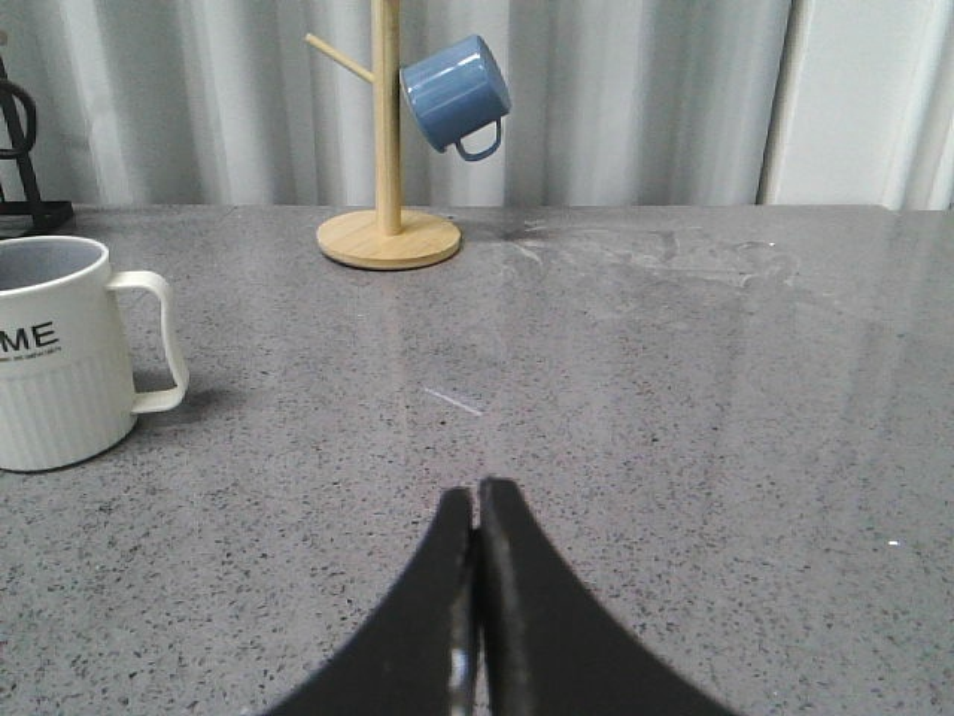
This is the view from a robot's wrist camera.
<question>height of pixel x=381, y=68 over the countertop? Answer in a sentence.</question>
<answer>Relative to the countertop, the height of pixel x=381, y=68 is 5.9 in.</answer>
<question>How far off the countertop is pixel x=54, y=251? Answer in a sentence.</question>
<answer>Relative to the countertop, the height of pixel x=54, y=251 is 3.5 in.</answer>
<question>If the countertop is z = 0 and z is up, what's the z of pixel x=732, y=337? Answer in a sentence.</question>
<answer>Measured up from the countertop, pixel x=732, y=337 is at 0.0 in.</answer>
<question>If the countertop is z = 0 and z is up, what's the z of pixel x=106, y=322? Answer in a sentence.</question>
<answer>Measured up from the countertop, pixel x=106, y=322 is at 2.6 in.</answer>
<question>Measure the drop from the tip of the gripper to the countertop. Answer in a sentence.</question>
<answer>The fingertips are 5.2 in off the countertop.</answer>
